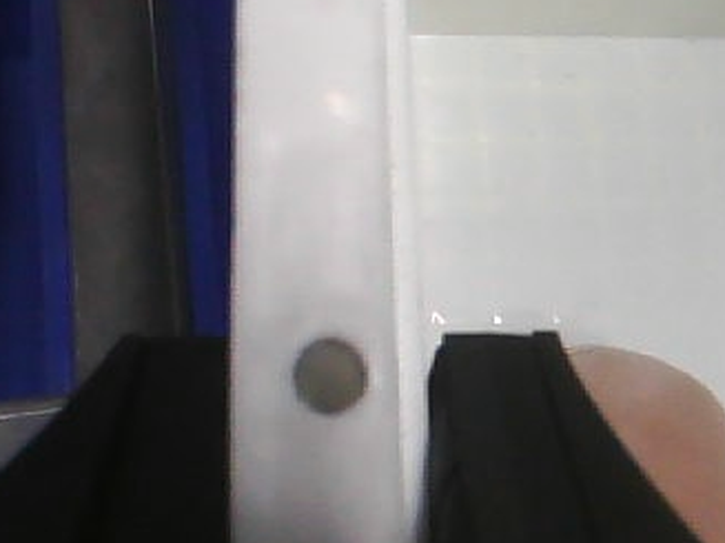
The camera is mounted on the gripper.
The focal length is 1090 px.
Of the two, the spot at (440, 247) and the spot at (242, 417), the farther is the spot at (440, 247).
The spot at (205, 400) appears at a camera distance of 9.6 cm.
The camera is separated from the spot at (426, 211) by 33.8 cm.
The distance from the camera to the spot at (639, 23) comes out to 34.5 cm.
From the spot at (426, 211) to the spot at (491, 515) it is 25.7 cm.
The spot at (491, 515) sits 8.4 cm from the camera.
